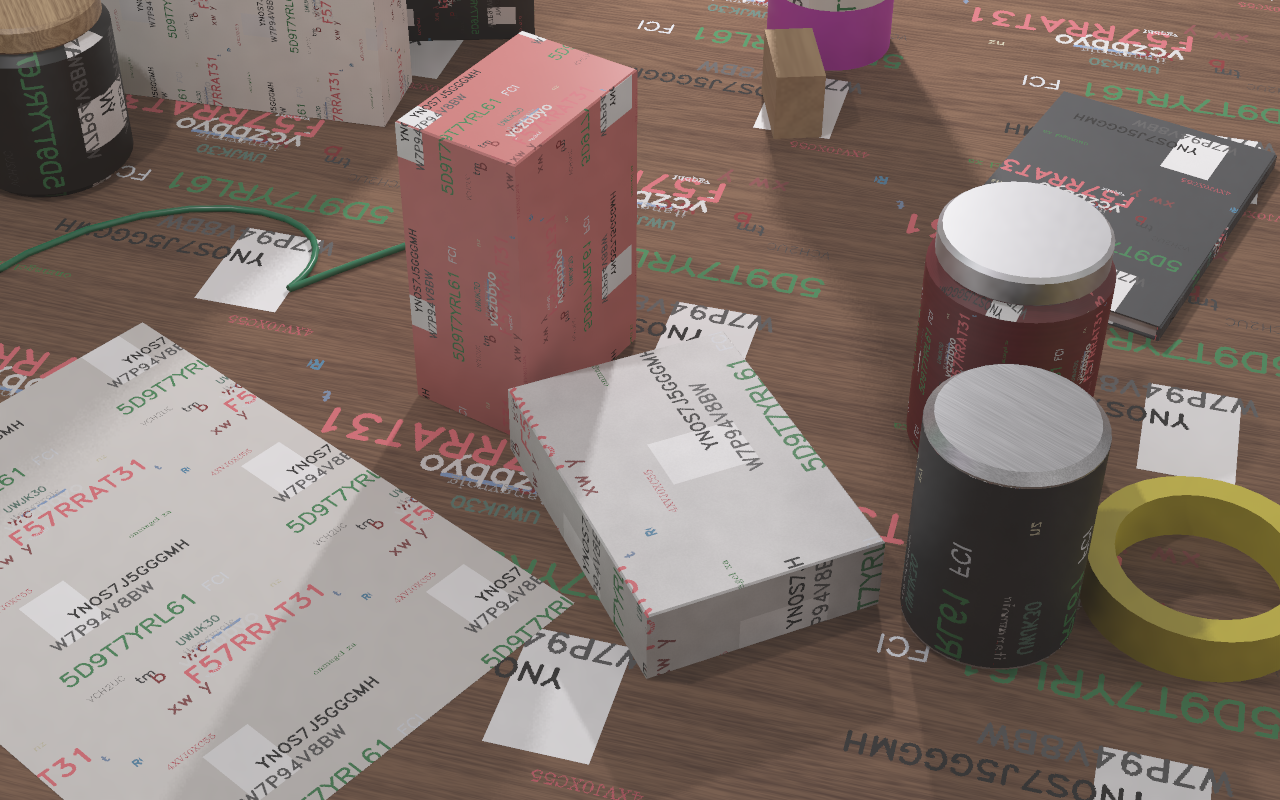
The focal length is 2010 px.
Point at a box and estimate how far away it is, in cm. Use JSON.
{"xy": [692, 502], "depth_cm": 85.7}
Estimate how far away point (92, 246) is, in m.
1.063
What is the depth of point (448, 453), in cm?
93.7
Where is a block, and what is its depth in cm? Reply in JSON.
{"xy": [793, 83], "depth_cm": 112.5}
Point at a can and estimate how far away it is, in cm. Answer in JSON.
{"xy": [1002, 514], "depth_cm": 77.4}
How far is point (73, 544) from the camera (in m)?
0.889
